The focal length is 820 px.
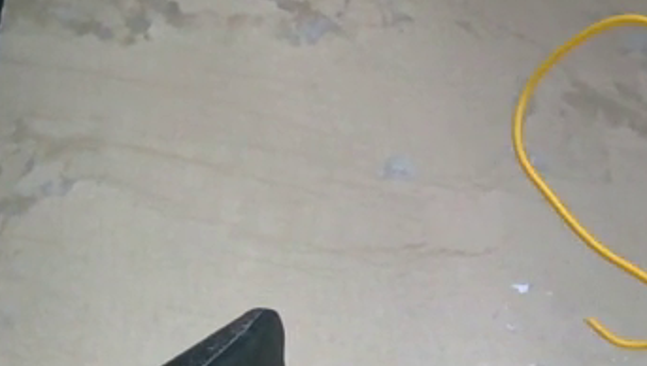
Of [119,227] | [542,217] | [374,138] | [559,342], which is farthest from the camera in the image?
[374,138]

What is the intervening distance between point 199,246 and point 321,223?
53mm

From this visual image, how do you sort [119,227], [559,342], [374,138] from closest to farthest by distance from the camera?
1. [559,342]
2. [119,227]
3. [374,138]

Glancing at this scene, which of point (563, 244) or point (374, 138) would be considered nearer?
point (563, 244)

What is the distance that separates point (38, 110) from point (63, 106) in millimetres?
10

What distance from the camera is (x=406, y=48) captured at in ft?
1.518

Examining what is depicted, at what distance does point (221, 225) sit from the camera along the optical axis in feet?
1.184

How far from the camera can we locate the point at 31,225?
351 millimetres

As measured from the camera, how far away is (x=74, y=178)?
37.2 centimetres

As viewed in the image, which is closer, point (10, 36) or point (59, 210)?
point (59, 210)

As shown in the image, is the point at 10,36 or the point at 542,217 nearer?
the point at 542,217

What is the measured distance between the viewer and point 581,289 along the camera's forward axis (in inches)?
13.98

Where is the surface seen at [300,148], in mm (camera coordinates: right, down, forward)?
(-9, -16, 399)

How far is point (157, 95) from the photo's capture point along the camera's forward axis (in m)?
0.413

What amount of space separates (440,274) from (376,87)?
0.403ft

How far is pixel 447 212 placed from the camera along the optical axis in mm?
380

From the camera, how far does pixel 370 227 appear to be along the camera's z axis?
368 millimetres

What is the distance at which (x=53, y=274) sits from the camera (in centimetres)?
33.7

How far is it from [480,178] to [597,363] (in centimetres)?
11.1

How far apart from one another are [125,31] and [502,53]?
202 mm

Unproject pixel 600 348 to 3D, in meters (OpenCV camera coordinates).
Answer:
(0.118, 0.071, 0.333)

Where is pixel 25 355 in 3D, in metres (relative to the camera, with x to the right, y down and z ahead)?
(-0.103, 0.062, 0.311)

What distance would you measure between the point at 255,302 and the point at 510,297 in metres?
0.108
